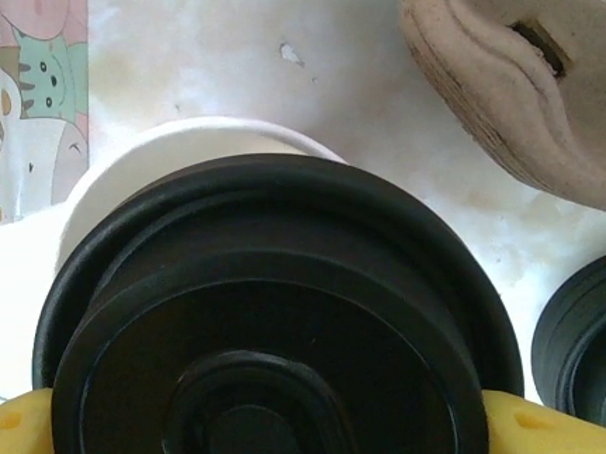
Question: depth of the spot at pixel [10, 208]
I need it in cm. No need to be exact. Tell me briefly.
Answer: 18 cm or so.

Question: What's the distance to the spot at pixel [86, 411] from the camera position, in cm? No need to be exact. Tell me briefly.
Answer: Close to 8 cm.

Question: What is the distance between the spot at pixel [86, 411] and the spot at pixel [10, 208], measured point to point, in cm? No need to be exact. Tell me briefly.
Answer: approx 12 cm

Question: How much distance separates the camera from the spot at pixel [117, 429], in cm? No need to be exact. Answer in a sentence.
Answer: The depth is 9 cm.

